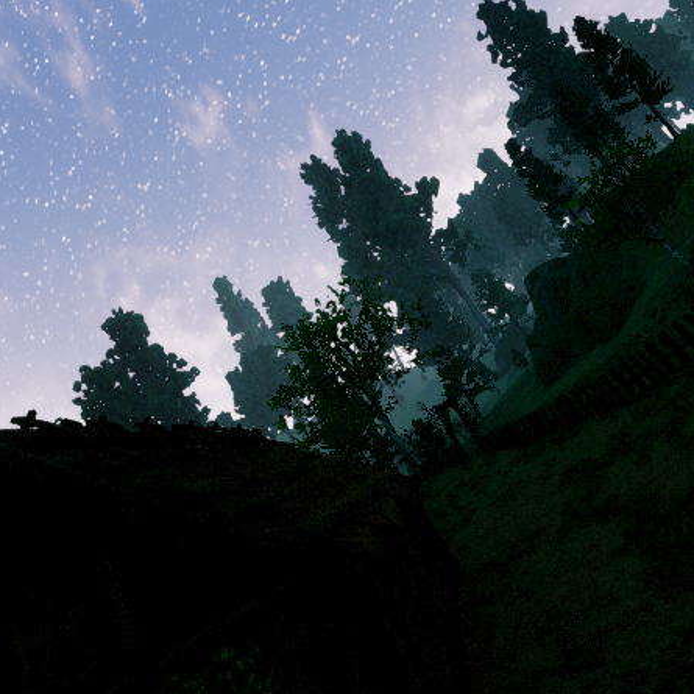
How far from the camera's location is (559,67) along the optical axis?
72374 millimetres

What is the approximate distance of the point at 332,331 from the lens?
36.5 meters

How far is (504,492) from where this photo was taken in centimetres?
2089

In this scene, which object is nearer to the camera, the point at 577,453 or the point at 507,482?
the point at 577,453

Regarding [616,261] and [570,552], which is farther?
[616,261]

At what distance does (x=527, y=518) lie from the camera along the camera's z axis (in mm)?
17571

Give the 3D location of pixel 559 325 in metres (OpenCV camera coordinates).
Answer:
(22.05, -2.40, 50.09)

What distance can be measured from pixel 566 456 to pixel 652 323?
19329 mm

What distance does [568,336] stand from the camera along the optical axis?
152 ft

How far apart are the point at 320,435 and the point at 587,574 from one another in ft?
164

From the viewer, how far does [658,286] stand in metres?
36.9

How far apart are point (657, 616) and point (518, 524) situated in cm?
990

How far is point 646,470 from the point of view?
13.7 metres

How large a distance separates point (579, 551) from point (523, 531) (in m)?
4.62

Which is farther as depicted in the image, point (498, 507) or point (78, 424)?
point (498, 507)

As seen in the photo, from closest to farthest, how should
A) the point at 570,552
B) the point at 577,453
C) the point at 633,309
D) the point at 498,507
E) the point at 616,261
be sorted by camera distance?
the point at 570,552
the point at 577,453
the point at 498,507
the point at 633,309
the point at 616,261

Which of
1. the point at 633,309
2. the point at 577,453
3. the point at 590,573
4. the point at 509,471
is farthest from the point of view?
the point at 633,309

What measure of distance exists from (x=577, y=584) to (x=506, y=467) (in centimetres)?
1268

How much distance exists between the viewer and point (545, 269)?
6254 cm

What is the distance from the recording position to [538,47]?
69496 millimetres

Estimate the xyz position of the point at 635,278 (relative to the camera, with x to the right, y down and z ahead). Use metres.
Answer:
(26.78, -6.43, 44.20)

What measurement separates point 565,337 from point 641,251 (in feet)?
36.5

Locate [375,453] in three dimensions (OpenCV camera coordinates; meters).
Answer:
(3.96, 13.19, 64.47)
